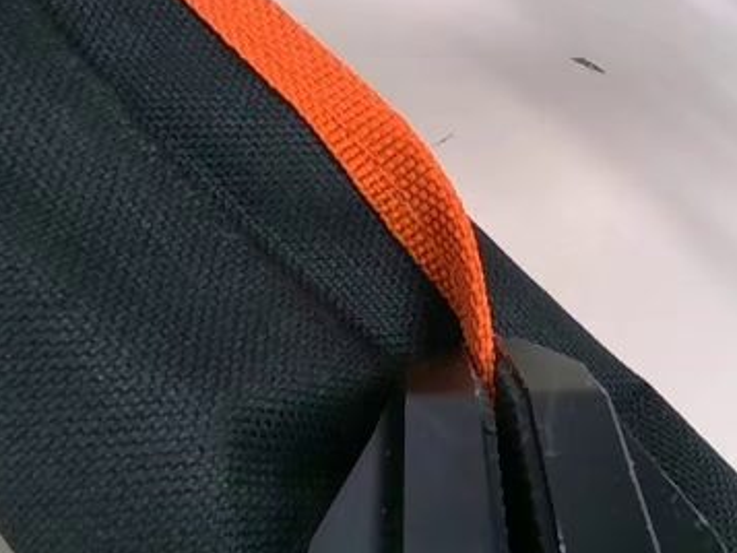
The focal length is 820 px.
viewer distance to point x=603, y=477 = 65 millimetres.
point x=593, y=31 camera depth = 166 millimetres.
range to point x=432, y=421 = 70 millimetres.
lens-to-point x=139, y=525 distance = 76 millimetres.
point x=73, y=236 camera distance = 90 millimetres.
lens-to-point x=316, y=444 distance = 85 millimetres.
